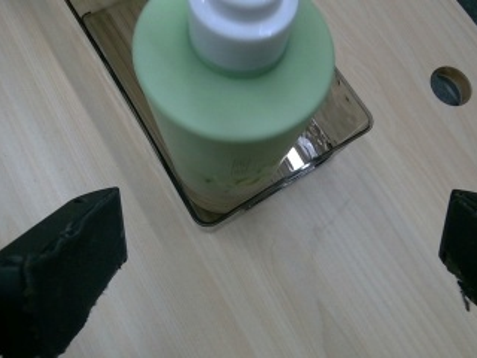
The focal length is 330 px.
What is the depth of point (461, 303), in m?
0.296
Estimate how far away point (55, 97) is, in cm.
30.5
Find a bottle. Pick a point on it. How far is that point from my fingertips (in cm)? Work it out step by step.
Where the fingertips would meet: pixel (278, 197), depth ≈ 11.2 cm
Bottle: pixel (234, 55), depth ≈ 10.3 cm
Forward = object depth − fingertip depth = 10.3 − 11.2 = -0.9 cm
Right of the fingertips ≈ -1.5 cm
Down from the fingertips ≈ -4.6 cm
Total distance = √(forward² + right² + down²) = √((-0.9)² + (-1.5)² + (-4.6)²) = 4.9 cm
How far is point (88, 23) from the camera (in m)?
0.324
